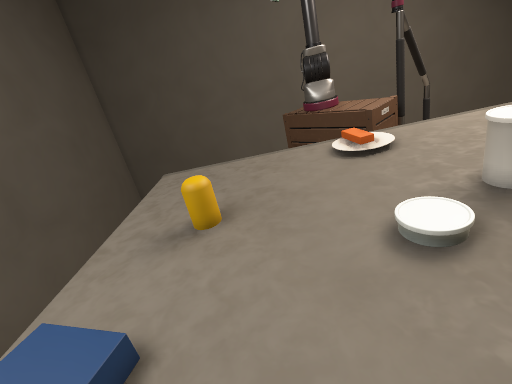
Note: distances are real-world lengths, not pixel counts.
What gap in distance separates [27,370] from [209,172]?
787mm

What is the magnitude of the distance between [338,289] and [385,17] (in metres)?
2.719

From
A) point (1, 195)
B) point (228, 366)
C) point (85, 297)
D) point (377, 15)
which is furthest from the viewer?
point (377, 15)

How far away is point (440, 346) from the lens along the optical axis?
1.007 ft

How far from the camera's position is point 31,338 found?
0.387 m

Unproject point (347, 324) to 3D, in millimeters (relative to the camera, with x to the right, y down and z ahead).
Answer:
(117, 169, 356)

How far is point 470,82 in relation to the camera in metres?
2.559

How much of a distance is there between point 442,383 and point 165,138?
9.428 feet

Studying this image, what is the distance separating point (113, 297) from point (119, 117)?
104.57 inches

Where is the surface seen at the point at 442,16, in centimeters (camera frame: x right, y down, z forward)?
(157.3, -148.0, 235.2)

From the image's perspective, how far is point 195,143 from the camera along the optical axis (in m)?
2.842

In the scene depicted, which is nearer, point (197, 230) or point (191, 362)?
point (191, 362)

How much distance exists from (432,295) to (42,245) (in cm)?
215.7

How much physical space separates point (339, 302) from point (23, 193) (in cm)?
206.5

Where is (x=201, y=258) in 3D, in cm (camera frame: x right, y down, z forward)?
(-10.9, 13.3, 56.0)

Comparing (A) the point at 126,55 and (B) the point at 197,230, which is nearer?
(B) the point at 197,230

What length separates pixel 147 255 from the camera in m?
0.616

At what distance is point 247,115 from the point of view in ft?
8.916

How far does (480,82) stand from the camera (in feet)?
8.389

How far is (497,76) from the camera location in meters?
2.534

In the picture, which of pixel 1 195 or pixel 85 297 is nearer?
pixel 85 297

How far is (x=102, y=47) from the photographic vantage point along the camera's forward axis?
8.194 ft

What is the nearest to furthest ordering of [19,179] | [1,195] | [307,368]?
[307,368] < [1,195] < [19,179]
